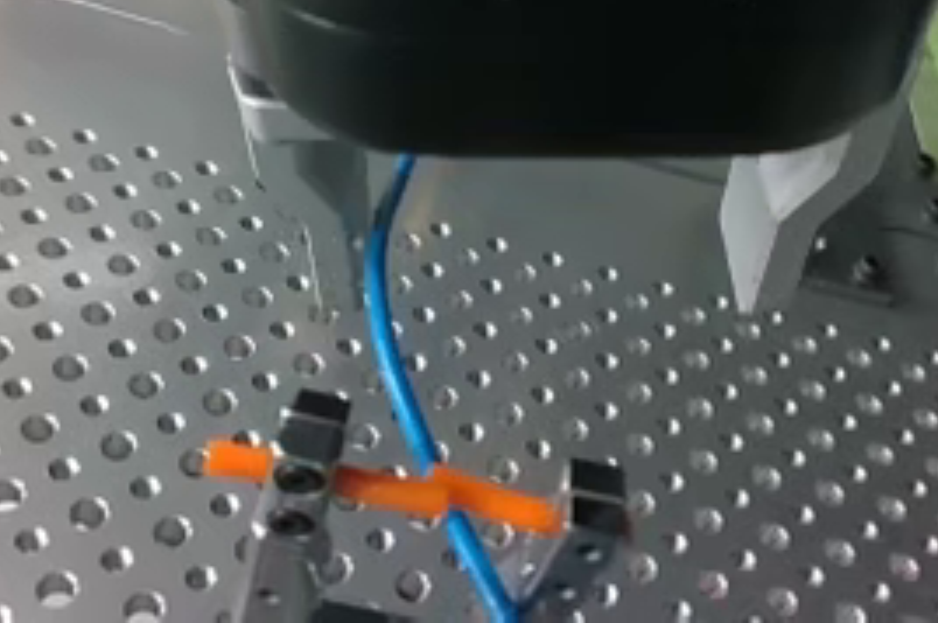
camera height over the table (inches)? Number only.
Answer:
9.5
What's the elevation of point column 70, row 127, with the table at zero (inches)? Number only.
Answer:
0.0
